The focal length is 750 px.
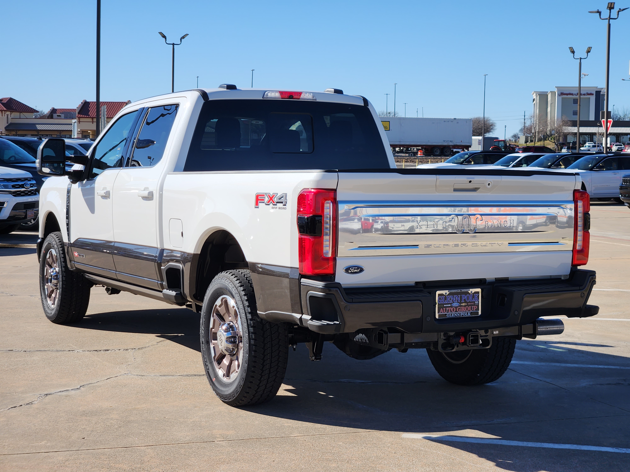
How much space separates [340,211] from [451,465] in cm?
150

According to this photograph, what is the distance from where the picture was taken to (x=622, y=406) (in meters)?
5.20

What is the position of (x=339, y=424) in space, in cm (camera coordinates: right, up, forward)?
(16, -118, 471)

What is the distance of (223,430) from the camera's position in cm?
456

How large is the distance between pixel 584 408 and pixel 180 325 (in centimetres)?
414

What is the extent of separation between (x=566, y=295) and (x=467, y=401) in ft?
3.59

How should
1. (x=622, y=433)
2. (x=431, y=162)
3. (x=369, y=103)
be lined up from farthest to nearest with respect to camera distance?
(x=431, y=162), (x=369, y=103), (x=622, y=433)

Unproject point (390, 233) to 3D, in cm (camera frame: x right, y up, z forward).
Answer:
(43, 1, 430)

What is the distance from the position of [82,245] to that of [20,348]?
3.58 ft

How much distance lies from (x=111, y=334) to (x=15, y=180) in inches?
350

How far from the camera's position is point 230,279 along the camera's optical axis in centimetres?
495

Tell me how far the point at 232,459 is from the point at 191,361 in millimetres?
2212

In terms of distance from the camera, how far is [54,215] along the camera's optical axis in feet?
26.1

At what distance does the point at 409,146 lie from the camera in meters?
73.8

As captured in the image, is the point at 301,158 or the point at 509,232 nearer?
the point at 509,232

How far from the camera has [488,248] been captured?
464 cm

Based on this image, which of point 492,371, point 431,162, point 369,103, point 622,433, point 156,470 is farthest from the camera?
point 431,162

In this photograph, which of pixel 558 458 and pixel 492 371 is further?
pixel 492 371

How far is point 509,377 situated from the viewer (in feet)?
19.6

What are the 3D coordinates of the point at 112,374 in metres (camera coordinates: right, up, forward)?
(-1.55, -1.06, 5.79)

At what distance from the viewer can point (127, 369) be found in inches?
233

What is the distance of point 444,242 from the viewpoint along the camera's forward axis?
14.7ft

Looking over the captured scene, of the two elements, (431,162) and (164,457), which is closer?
(164,457)
